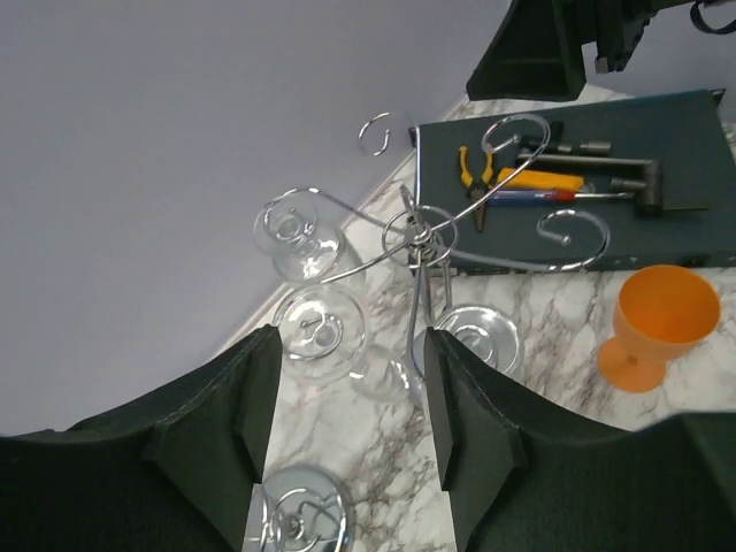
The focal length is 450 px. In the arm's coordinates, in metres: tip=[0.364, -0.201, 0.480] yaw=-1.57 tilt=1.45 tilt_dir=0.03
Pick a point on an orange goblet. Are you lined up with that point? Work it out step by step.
Orange goblet: pixel (668, 307)
Where the gripper would land if it went straight down: (467, 500)
Offset right in the image ≈ 0.233 m
Offset up in the image ≈ 0.162 m
Image right, in the arm's axes = (cos(yaw), sin(yaw)) = (cos(-1.57), sin(-1.57)) = (0.001, -1.000)
Image up, in the arm's axes = (-sin(yaw), cos(yaw)) = (1.000, 0.001)
Move = offset right · image right + offset up · image up = 0.233 · (0.001, -1.000) + 0.162 · (1.000, 0.001) = (0.162, -0.233) m
Target = tip + move = (0.364, -0.201) + (0.162, -0.233) = (0.526, -0.434) m
Distance to move = √(0.162² + (-0.233)²) = 0.284 m
Lined up (within 0.02 m)? 0.284 ≥ 0.02, so no
